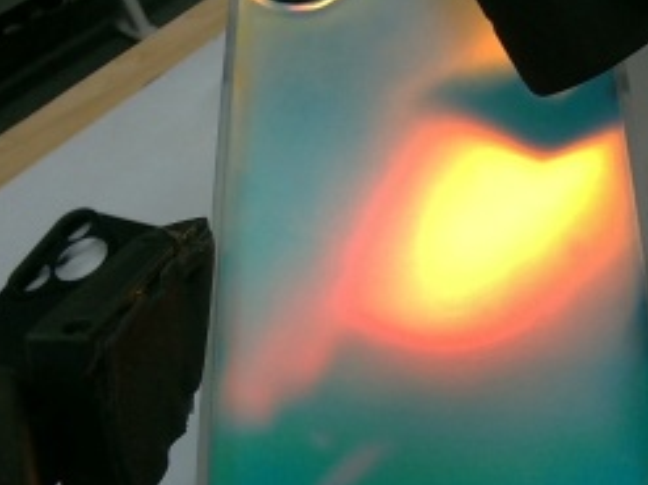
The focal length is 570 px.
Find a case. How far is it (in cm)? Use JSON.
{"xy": [434, 418], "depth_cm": 8.2}
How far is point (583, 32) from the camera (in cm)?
7.1
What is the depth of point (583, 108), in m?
0.10
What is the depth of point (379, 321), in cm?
8.5
